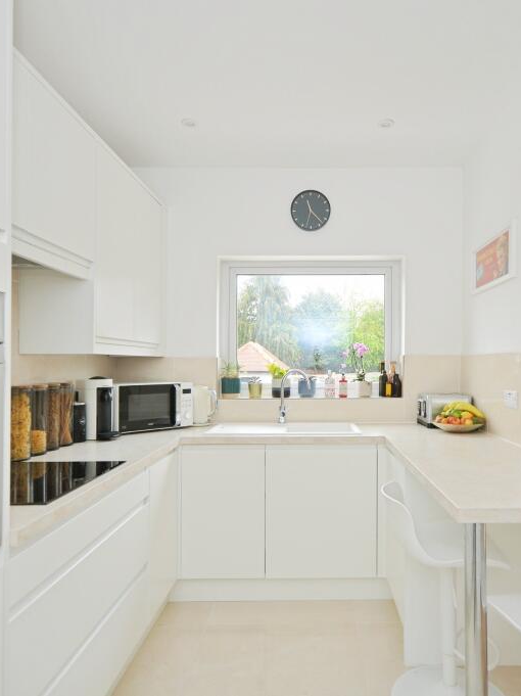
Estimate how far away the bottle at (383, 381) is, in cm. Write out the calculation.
Edges: (383, 361), (382, 397)
True size ≈ 24.3 cm
Size in the image = sqrt((383 - 382)^2 + (397 - 361)^2) = 36 px
Focal length ≈ 460 px
Distance = focal length * true size / size in the image = 460 * 24.3 / 36 = 310.5 cm
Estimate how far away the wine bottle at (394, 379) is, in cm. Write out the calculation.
Edges: (393, 360), (397, 397)
True size ≈ 25.1 cm
Size in the image = sqrt((397 - 393)^2 + (397 - 360)^2) = 37 px
Distance = focal length * true size / size in the image = 460 * 25.1 / 37 = 312.1 cm
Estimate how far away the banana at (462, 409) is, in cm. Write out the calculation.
Edges: (444, 406), (484, 414)
True size ≈ 23.3 cm
Size in the image = sqrt((484 - 444)^2 + (414 - 406)^2) = 41 px
Distance = focal length * true size / size in the image = 460 * 23.3 / 41 = 261.4 cm
